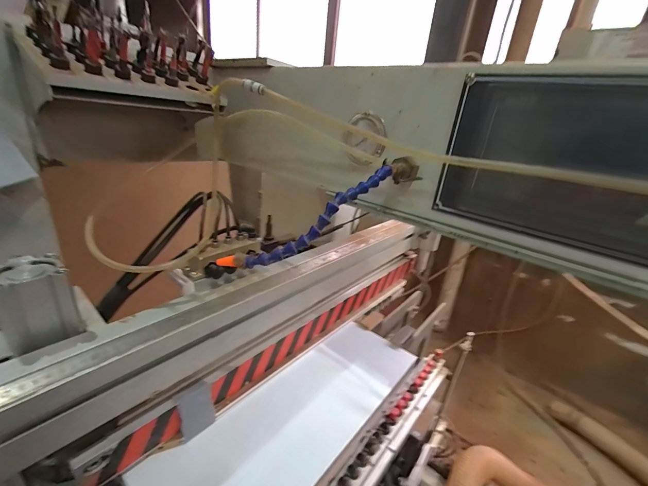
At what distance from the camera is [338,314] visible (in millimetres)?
739

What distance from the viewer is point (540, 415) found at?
1.742m

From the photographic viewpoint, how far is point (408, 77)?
408 mm

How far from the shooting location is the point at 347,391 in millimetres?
572

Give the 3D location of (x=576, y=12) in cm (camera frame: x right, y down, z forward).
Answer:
(122.8, -112.3, 145.6)

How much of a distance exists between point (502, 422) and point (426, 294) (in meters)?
0.948

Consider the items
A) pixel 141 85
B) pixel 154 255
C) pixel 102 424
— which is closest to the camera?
pixel 102 424

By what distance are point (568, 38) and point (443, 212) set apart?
5.336ft

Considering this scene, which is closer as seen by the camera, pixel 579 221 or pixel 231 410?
pixel 579 221

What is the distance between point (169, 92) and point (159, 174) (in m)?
0.160

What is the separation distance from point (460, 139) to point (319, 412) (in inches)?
19.45

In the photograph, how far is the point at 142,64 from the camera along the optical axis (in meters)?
0.459

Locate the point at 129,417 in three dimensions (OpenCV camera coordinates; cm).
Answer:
(-26.8, 24.0, 41.2)

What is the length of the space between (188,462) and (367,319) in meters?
0.482

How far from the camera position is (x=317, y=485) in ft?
1.426

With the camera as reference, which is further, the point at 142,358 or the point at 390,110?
the point at 390,110

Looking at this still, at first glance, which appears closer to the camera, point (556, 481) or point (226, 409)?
point (226, 409)

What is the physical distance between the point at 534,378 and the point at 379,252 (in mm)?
1871

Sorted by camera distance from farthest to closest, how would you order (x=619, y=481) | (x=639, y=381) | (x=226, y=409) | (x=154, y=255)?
1. (x=639, y=381)
2. (x=619, y=481)
3. (x=154, y=255)
4. (x=226, y=409)

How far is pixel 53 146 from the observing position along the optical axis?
19.26 inches

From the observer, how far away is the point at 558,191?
329 millimetres

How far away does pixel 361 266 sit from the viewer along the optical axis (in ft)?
2.453

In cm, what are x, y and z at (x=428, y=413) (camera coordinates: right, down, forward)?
(27.9, 45.4, 79.4)
